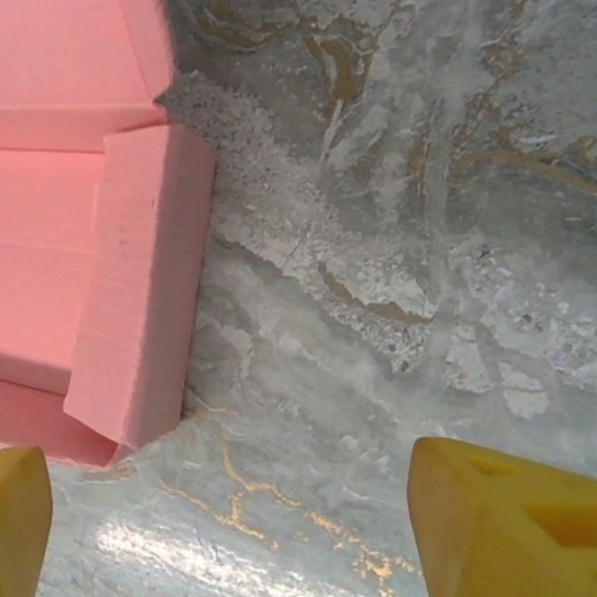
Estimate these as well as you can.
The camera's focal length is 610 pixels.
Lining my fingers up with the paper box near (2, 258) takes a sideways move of 9.4 cm left.
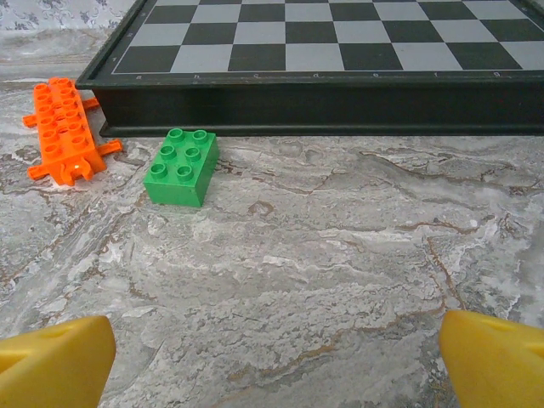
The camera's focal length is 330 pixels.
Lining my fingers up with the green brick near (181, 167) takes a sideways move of 5.4 cm left.
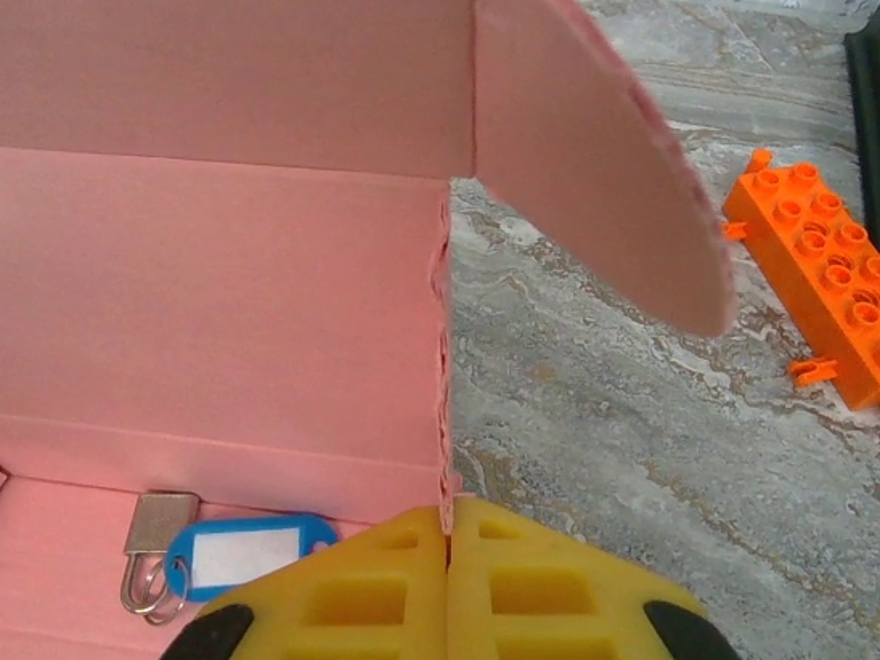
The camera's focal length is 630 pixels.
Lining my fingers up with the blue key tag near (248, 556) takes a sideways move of 5.2 cm left.
